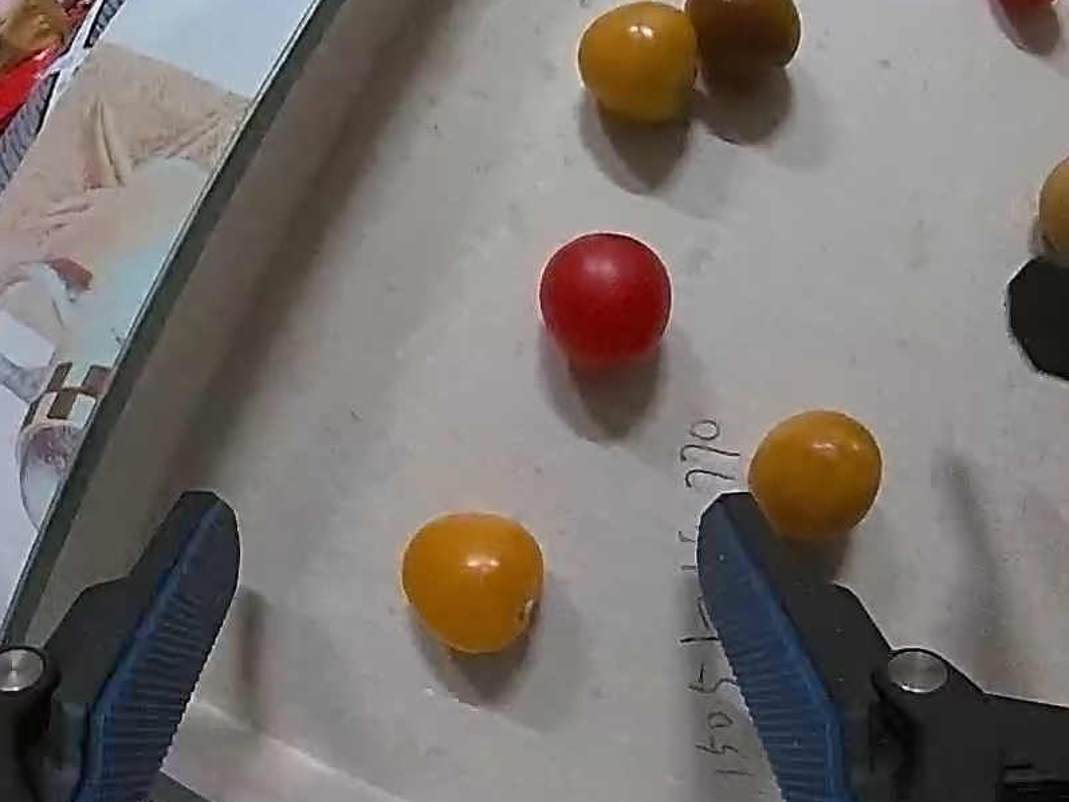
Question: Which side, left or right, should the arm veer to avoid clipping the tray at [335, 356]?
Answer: right

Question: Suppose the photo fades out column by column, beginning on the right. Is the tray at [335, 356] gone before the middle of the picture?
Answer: no

